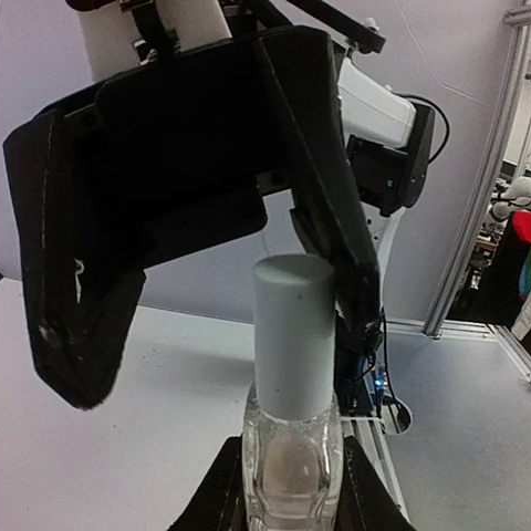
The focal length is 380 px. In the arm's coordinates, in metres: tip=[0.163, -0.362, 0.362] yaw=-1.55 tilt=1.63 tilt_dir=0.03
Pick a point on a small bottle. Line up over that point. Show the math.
Small bottle: at (293, 439)
Going straight down, the gripper lands at: (296, 449)
Gap right in the image ~ -0.004 m
Gap up in the image ~ -0.017 m (measured in the arm's xy plane; from this camera angle, the point appears above the landing spot)
Image right, in the arm's axes = (cos(yaw), sin(yaw)) = (cos(-1.55), sin(-1.55)) = (0.021, -1.000)
Image up, in the arm's axes = (-sin(yaw), cos(yaw)) = (1.000, 0.021)
Move = gap right * image right + gap up * image up = -0.004 * (0.021, -1.000) + (-0.017) * (1.000, 0.021) = (-0.017, 0.004) m
Target = tip + move = (0.163, -0.362) + (-0.017, 0.004) = (0.146, -0.358) m
Length of the move = sqrt((-0.017)**2 + 0.004**2) = 0.017 m
Lined up before moving (within 0.02 m)? 0.017 < 0.02, so yes
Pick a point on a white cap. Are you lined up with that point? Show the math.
White cap: at (295, 315)
Going straight down, the gripper lands at: (296, 449)
Gap right in the image ~ -0.008 m
Gap up in the image ~ -0.011 m (measured in the arm's xy plane; from this camera angle, the point appears above the landing spot)
Image right, in the arm's axes = (cos(yaw), sin(yaw)) = (cos(-1.55), sin(-1.55)) = (0.021, -1.000)
Image up, in the arm's axes = (-sin(yaw), cos(yaw)) = (1.000, 0.021)
Move = gap right * image right + gap up * image up = -0.008 * (0.021, -1.000) + (-0.011) * (1.000, 0.021) = (-0.011, 0.008) m
Target = tip + move = (0.163, -0.362) + (-0.011, 0.008) = (0.152, -0.354) m
Length of the move = sqrt((-0.011)**2 + 0.008**2) = 0.014 m
Lined up (within 0.02 m)? 0.014 < 0.02, so yes
